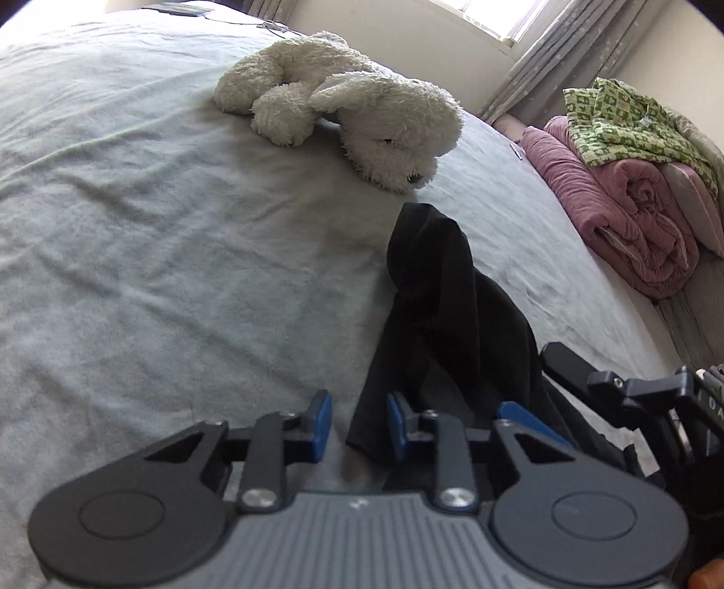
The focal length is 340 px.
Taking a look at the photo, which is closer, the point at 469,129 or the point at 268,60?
the point at 268,60

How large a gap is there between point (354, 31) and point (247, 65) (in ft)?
6.723

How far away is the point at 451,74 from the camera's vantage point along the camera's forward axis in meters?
1.707

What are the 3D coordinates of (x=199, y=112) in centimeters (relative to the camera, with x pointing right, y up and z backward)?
(-16.1, 20.9, -26.9)

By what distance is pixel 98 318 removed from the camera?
0.127m

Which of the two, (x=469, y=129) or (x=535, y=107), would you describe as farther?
(x=535, y=107)

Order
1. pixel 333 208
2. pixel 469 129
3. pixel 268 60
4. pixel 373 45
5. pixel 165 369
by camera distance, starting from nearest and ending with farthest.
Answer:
pixel 165 369
pixel 333 208
pixel 268 60
pixel 469 129
pixel 373 45

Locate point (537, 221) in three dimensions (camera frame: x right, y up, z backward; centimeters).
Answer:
(33.0, 17.8, -54.1)

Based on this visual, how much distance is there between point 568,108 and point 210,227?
112.4cm

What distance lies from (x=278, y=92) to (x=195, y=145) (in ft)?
0.342

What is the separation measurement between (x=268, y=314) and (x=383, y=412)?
0.078 meters

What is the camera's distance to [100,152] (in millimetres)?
179

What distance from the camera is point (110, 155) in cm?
18.4

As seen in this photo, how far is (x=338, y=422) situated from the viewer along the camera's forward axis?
15.5 centimetres

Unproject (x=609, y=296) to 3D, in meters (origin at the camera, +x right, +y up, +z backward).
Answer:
(0.484, 0.043, -0.519)

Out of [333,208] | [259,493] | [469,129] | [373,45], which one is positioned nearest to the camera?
[259,493]

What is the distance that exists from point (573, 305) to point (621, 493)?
1.370ft

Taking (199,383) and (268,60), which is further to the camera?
(268,60)

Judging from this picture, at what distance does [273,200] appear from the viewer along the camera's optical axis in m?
0.233

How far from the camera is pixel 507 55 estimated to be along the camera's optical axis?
152.8cm

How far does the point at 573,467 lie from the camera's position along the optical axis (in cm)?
6.3

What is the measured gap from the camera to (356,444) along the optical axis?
0.146 metres

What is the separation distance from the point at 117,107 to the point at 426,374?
0.363m
